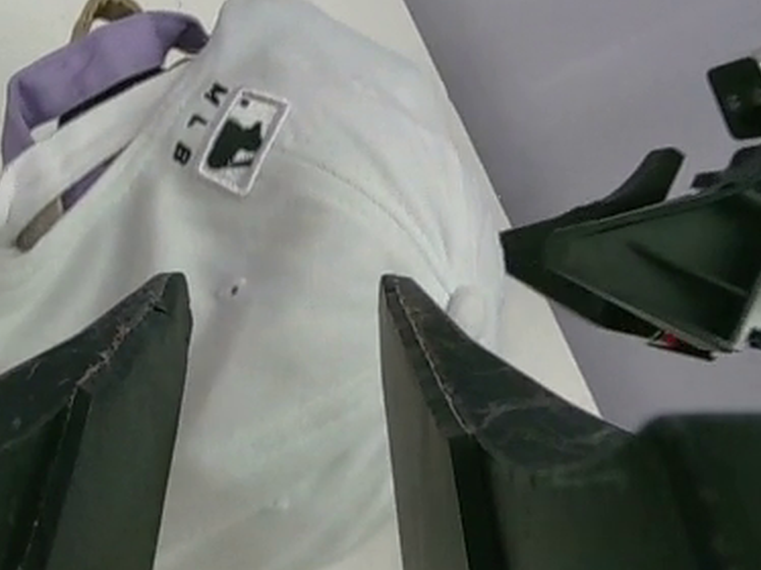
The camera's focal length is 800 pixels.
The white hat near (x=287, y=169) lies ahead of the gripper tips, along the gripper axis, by 58 mm.
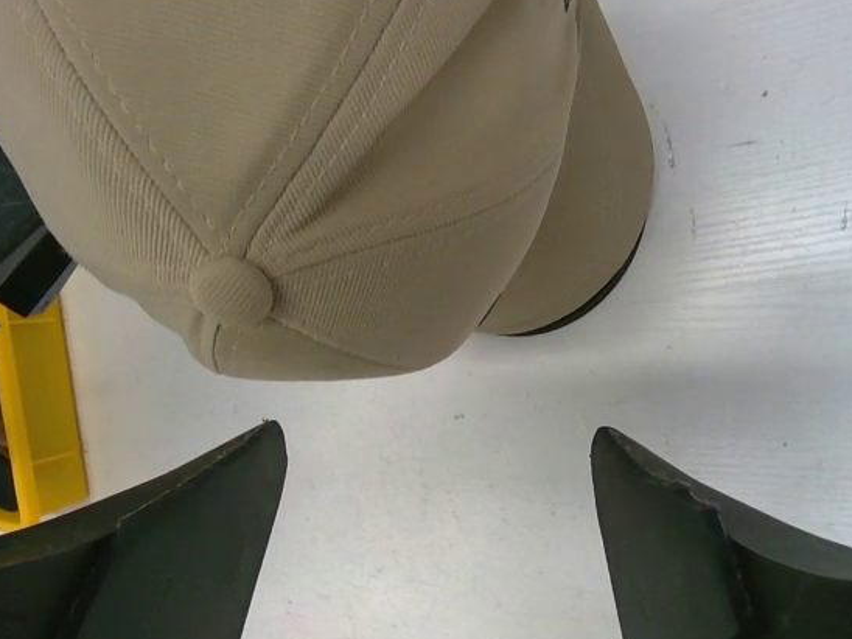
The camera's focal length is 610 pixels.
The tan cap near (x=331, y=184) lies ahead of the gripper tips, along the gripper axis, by 23 mm.
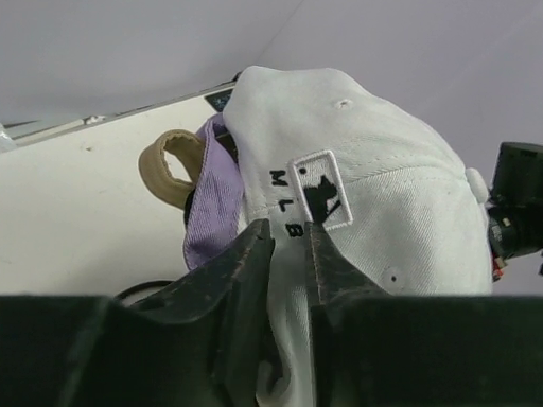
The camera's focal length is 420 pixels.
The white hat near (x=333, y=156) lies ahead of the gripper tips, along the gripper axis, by 22 mm.
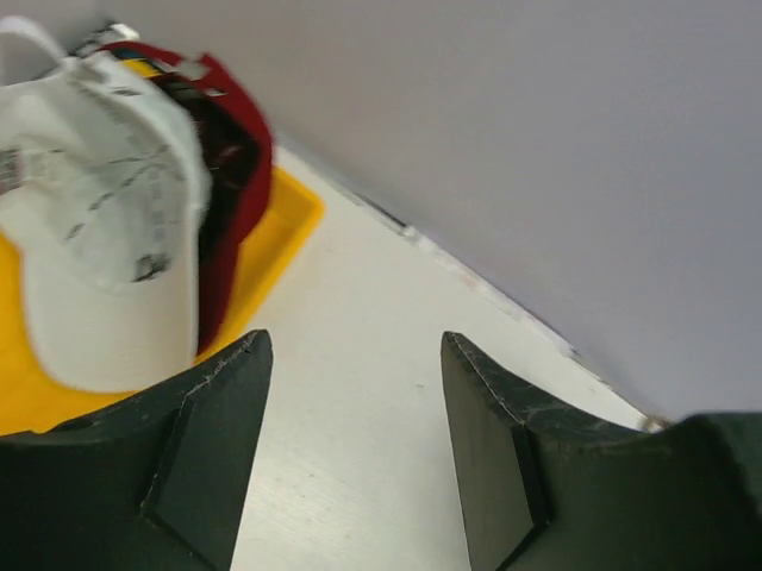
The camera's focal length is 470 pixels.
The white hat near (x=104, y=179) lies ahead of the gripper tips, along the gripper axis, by 286 mm.
